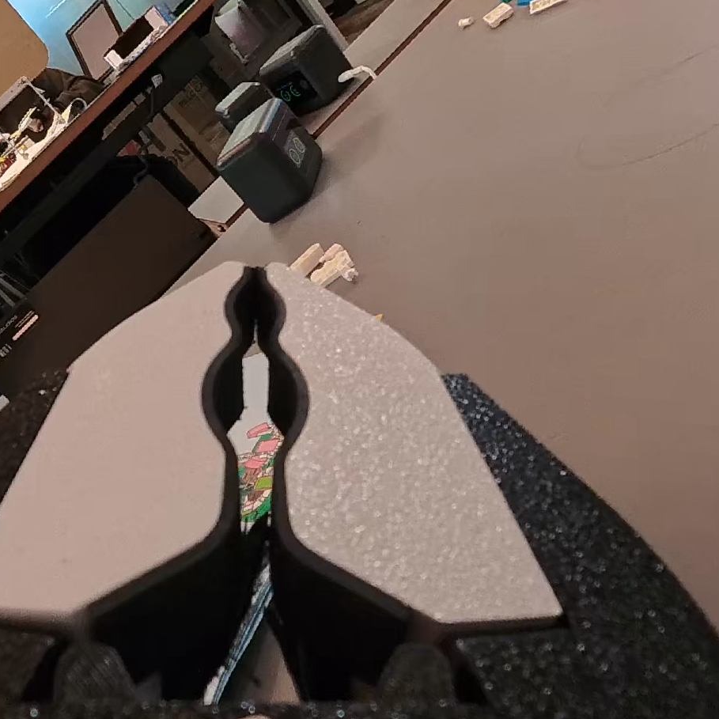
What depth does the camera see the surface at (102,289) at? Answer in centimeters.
58.4 centimeters
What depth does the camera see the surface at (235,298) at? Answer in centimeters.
11.0 centimeters
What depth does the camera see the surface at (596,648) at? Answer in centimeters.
6.8 centimeters
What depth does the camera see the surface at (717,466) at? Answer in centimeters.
15.8 centimeters
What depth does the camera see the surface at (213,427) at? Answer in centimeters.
8.8 centimeters
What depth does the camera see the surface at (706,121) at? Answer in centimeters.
24.2 centimeters
